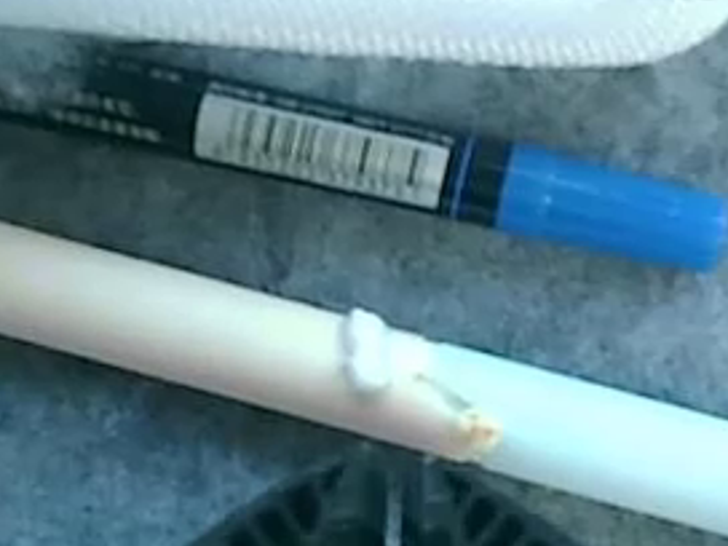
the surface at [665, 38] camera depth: 4.3 inches
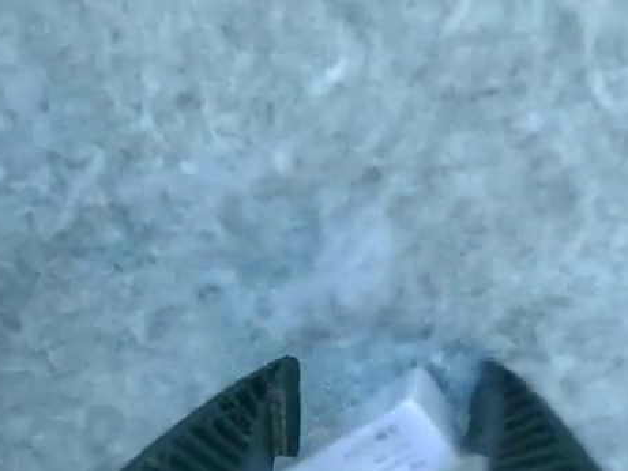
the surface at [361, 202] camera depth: 4.5 inches
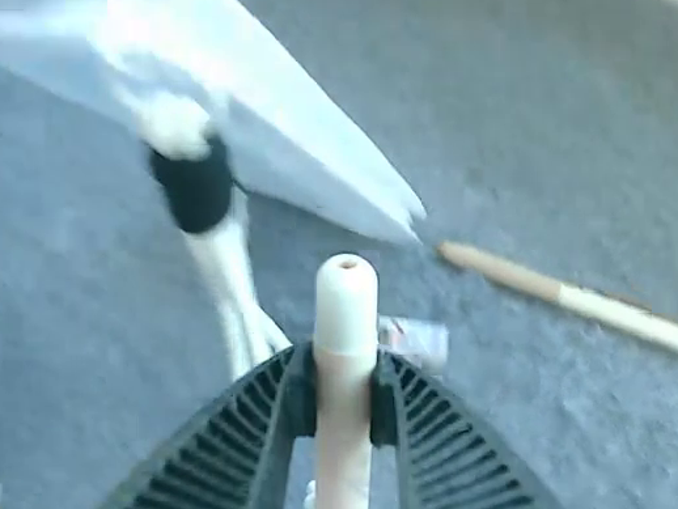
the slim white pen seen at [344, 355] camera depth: 4.7 inches
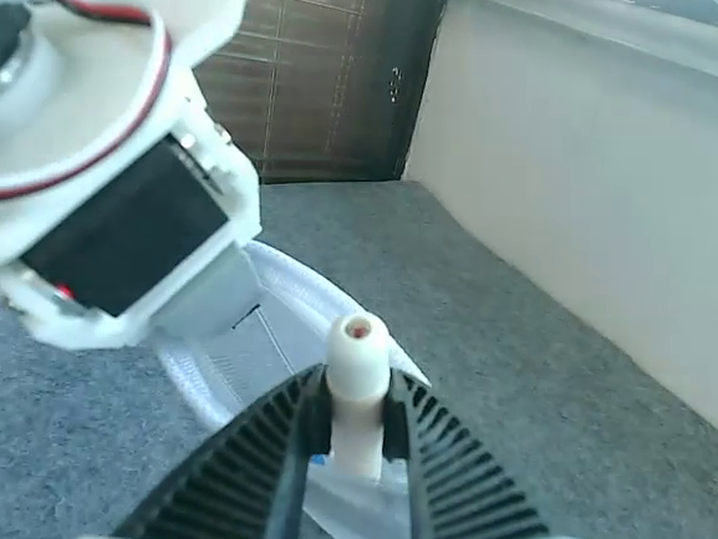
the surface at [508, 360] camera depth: 18.1 inches
